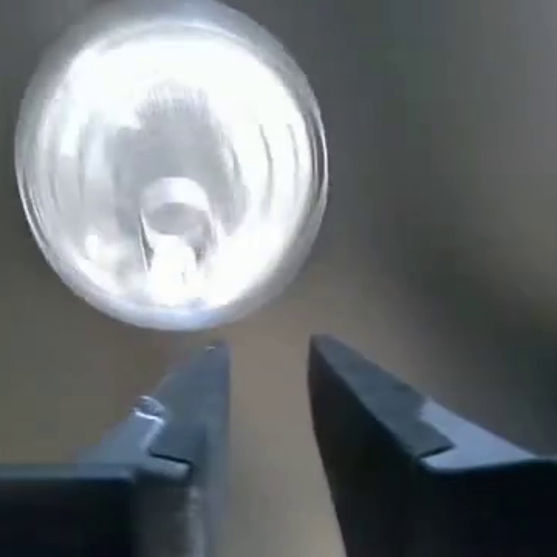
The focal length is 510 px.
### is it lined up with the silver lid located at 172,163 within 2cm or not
No.

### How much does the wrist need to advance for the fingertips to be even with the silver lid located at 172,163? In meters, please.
Around 0.085m to go.

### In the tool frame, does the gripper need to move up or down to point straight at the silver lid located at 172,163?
It's up.

